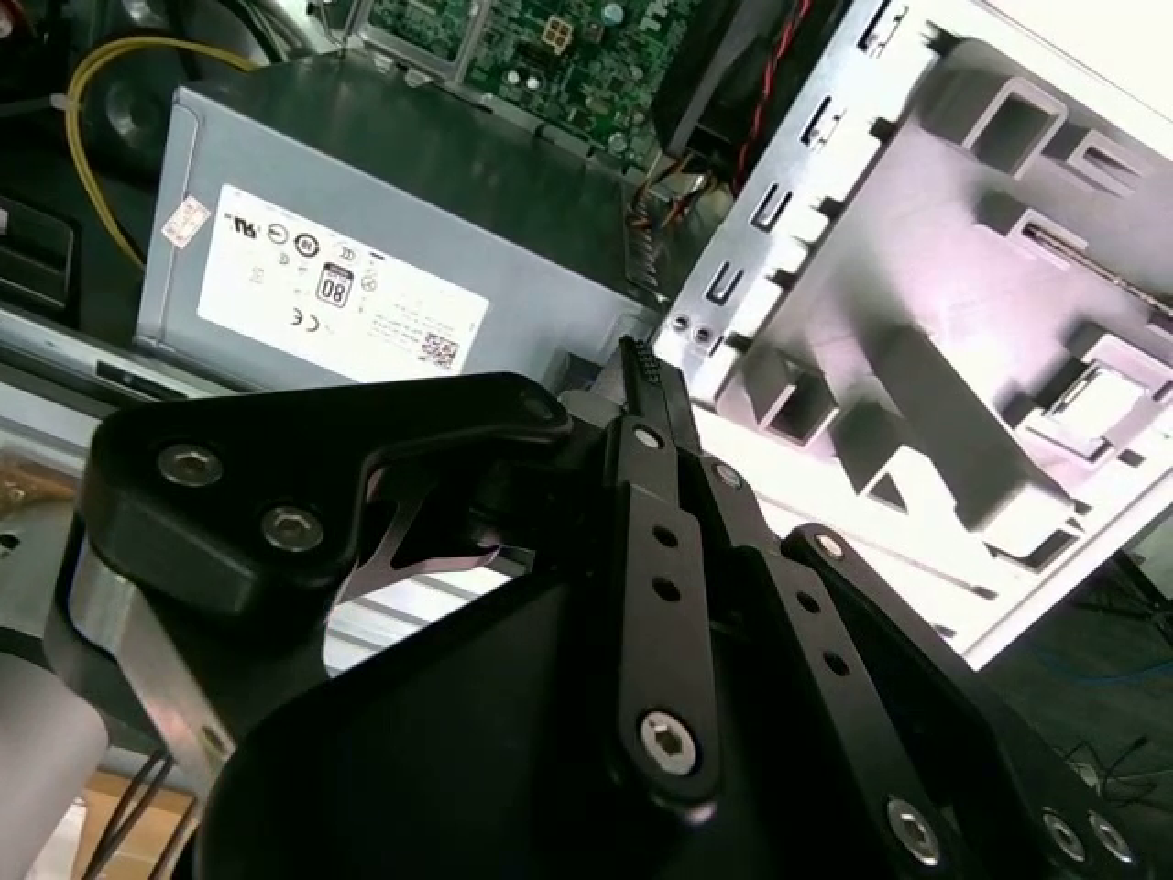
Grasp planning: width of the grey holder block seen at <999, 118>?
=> 48 millimetres
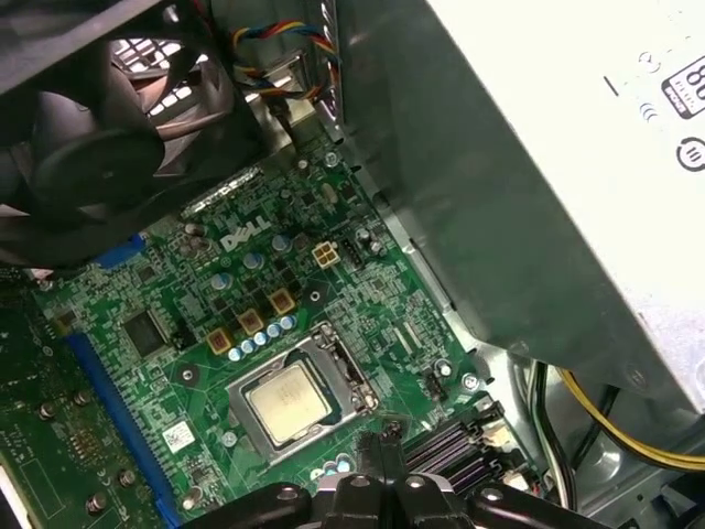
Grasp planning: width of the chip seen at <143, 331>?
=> 15 millimetres
